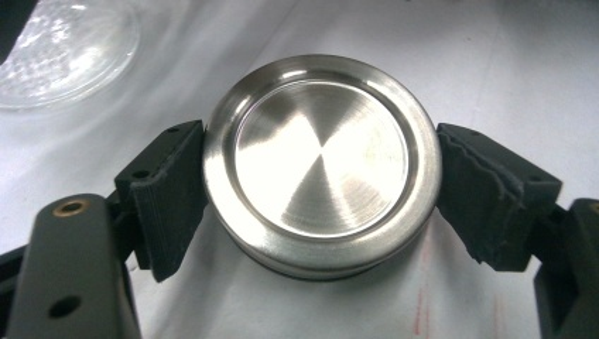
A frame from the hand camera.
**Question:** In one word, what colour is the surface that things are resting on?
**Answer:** White

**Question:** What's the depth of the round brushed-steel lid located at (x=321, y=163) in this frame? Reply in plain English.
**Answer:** About 84 mm.

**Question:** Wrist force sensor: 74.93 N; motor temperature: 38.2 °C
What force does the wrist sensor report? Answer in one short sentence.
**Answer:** The wrist force sensor reports 74.93 N.

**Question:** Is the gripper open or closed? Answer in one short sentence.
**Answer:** The gripper is open, with its fingers spread on either side of an object.

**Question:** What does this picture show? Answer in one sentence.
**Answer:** A round, shiny brushed-metal object sits between two black gripper fingers above a whitish surface, with part of a clear round item at the top left.

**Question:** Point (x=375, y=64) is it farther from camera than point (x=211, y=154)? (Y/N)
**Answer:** Y

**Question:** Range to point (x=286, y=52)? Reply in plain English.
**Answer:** About 134 mm from the camera.

